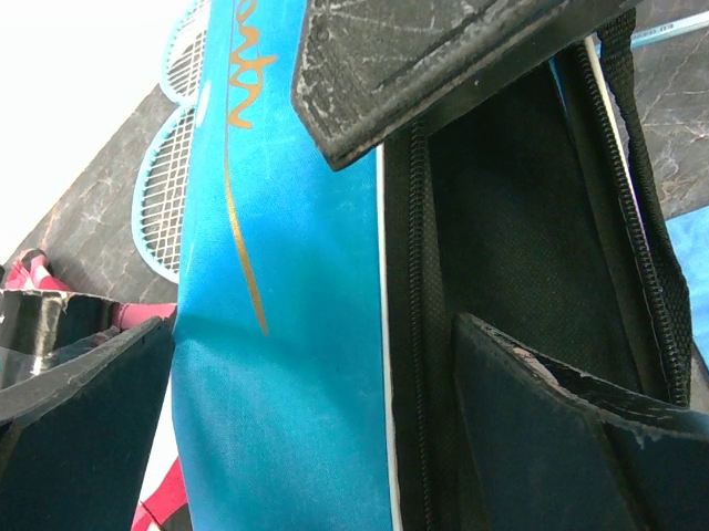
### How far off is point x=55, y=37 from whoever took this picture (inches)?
15.2 in

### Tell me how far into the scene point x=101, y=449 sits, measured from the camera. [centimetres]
9.4 cm

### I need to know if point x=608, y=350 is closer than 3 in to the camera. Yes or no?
No

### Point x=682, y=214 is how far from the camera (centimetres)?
22.1 cm

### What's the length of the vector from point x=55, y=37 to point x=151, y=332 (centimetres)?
39.0 cm

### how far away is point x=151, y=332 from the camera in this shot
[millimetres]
125 mm

